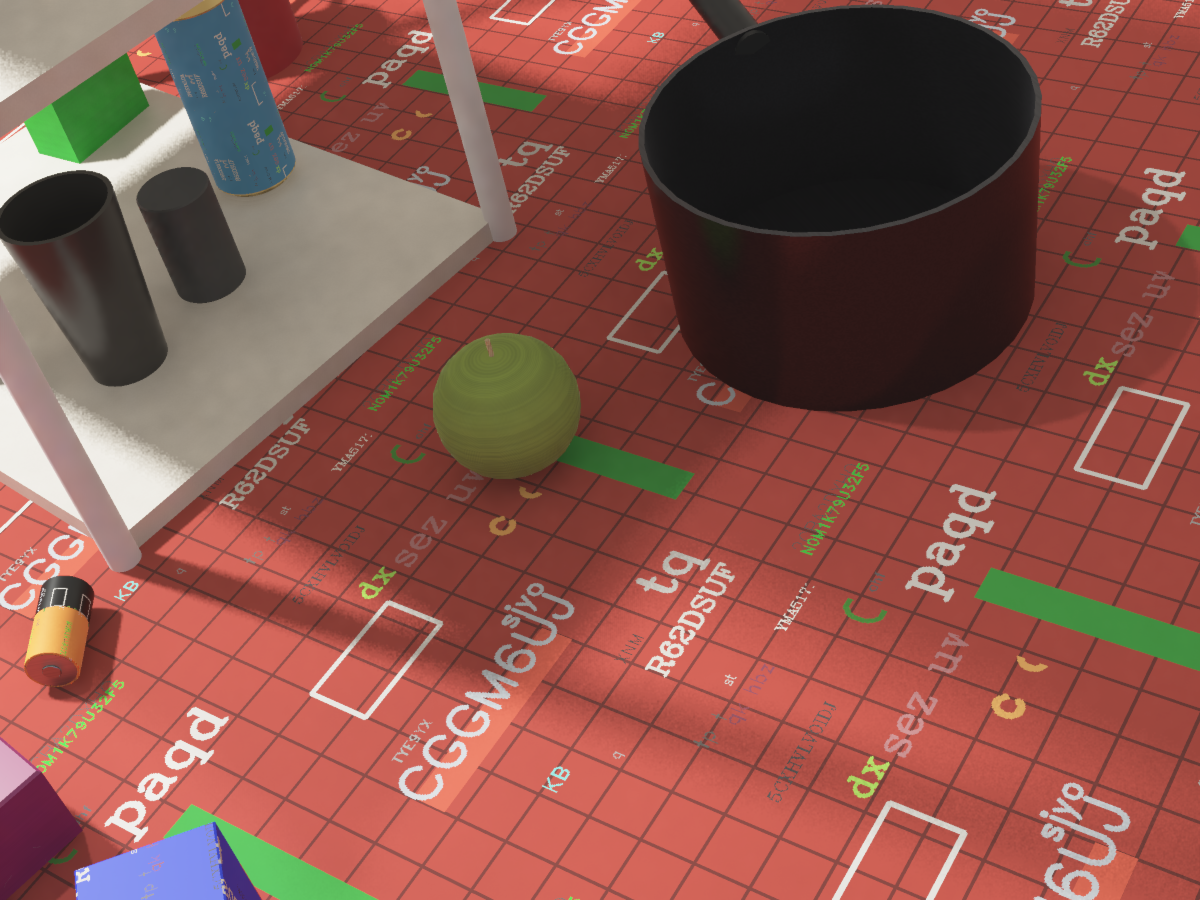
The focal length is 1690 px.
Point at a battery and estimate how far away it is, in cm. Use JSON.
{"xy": [59, 631], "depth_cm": 81.2}
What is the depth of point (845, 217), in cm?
96.4
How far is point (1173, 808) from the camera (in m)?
0.668
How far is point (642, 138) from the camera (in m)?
0.859
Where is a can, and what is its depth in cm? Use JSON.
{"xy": [227, 98], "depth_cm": 101.6}
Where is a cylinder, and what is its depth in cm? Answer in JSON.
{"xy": [191, 234], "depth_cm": 96.4}
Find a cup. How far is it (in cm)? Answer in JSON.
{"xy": [86, 273], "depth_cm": 89.4}
